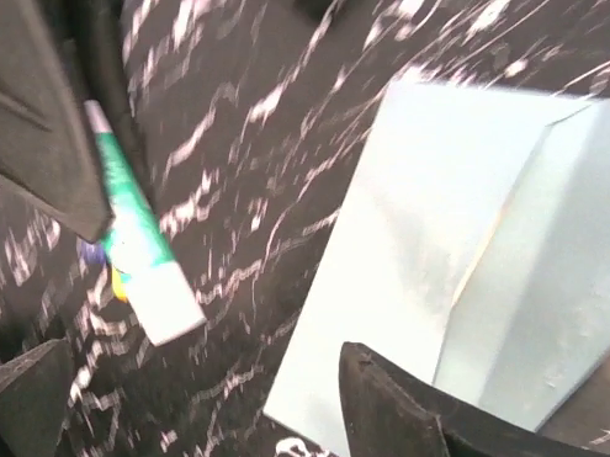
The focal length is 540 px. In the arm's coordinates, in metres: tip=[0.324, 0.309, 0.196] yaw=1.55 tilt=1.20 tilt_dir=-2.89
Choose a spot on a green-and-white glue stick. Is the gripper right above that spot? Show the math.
Green-and-white glue stick: pixel (158, 290)
Going straight down, the gripper lands at: (399, 382)
Gap right in the image ≈ -0.019 m
Gap up in the image ≈ 0.022 m
Image right, in the arm's axes = (cos(yaw), sin(yaw)) = (cos(1.55), sin(1.55)) = (0.021, 1.000)
Image up, in the arm's axes = (-sin(yaw), cos(yaw)) = (-1.000, 0.021)
Move = gap right × image right + gap up × image up = -0.019 × (0.021, 1.000) + 0.022 × (-1.000, 0.021) = (-0.022, -0.019) m
New position = tip + move = (0.324, 0.309) + (-0.022, -0.019) = (0.302, 0.290) m
Distance to move = √((-0.022)² + (-0.019)²) = 0.029 m
Lined up (within 0.02 m)? 0.029 ≥ 0.02, so no
